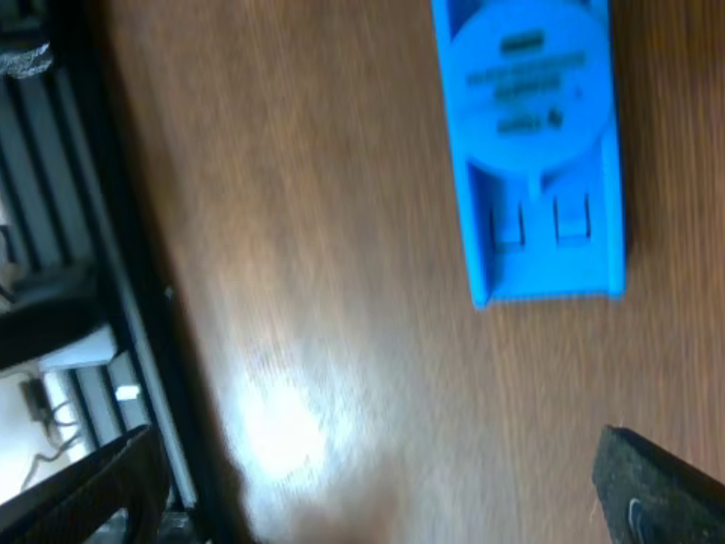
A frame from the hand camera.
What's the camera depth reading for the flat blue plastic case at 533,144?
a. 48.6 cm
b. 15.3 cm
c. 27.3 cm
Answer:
b. 15.3 cm
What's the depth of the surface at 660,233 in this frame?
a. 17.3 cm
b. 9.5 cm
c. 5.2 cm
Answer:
a. 17.3 cm
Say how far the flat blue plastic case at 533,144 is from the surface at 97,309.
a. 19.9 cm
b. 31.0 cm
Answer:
a. 19.9 cm
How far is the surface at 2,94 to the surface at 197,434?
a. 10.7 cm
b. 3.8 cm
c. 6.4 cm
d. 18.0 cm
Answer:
d. 18.0 cm
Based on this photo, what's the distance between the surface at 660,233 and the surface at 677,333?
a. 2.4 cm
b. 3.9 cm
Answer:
b. 3.9 cm
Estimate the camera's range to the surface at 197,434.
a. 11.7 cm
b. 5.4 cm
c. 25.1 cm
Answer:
c. 25.1 cm
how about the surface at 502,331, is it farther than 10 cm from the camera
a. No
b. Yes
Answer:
b. Yes
